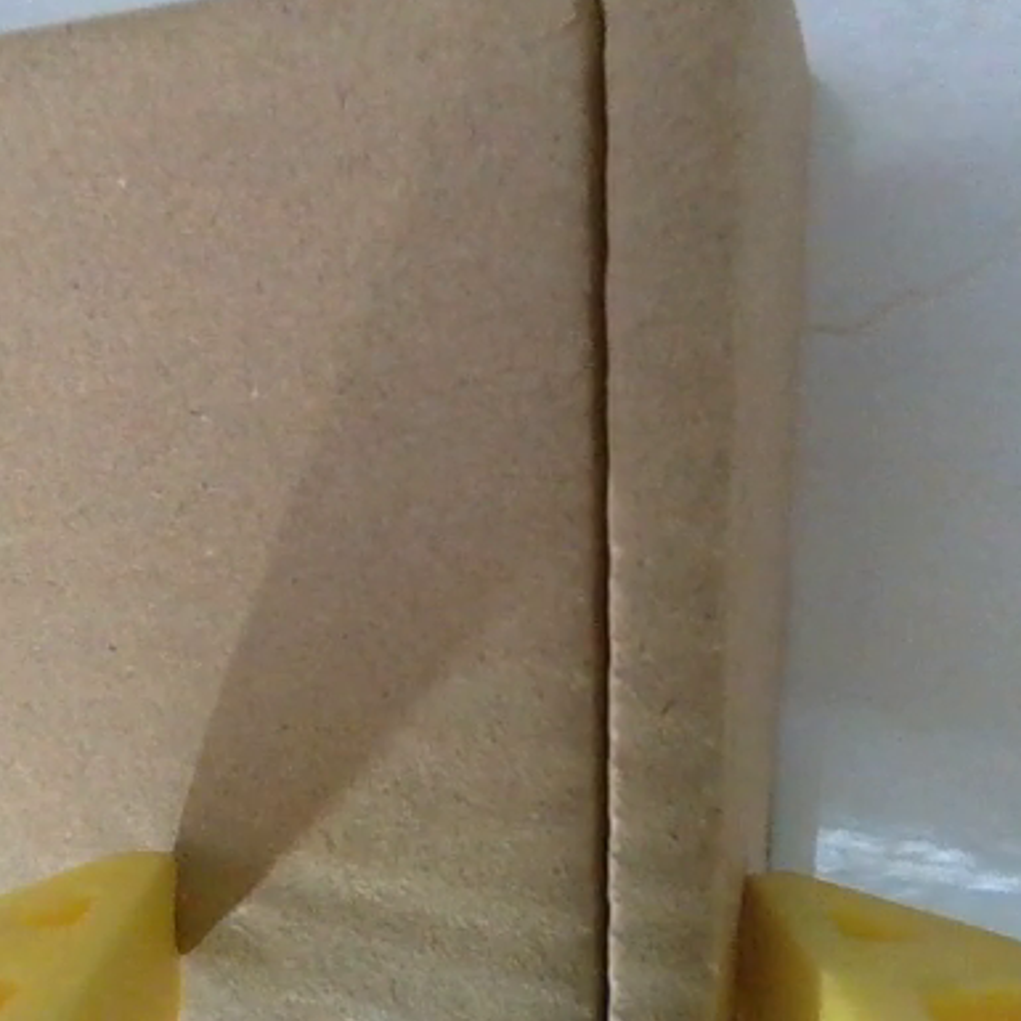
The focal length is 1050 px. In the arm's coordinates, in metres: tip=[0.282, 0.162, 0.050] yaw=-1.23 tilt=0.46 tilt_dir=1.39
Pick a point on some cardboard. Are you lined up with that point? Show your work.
Cardboard: pixel (147, 417)
Spot straight below the gripper: (466, 916)
Error right in the picture ≈ -0.029 m
Error up in the picture ≈ 0.043 m
Picture right, in the arm's axes = (cos(yaw), sin(yaw)) = (cos(-1.23), sin(-1.23)) = (0.334, -0.942)
Picture up, in the arm's axes = (-sin(yaw), cos(yaw)) = (0.942, 0.334)
Move = error right × picture right + error up × picture up = -0.029 × (0.334, -0.942) + 0.043 × (0.942, 0.334) = (0.031, 0.042) m
Target = tip + move = (0.282, 0.162) + (0.031, 0.042) = (0.313, 0.204) m
Length of the move = √(0.031² + 0.042²) = 0.052 m
Lined up (within 0.02 m)? 0.052 ≥ 0.02, so no
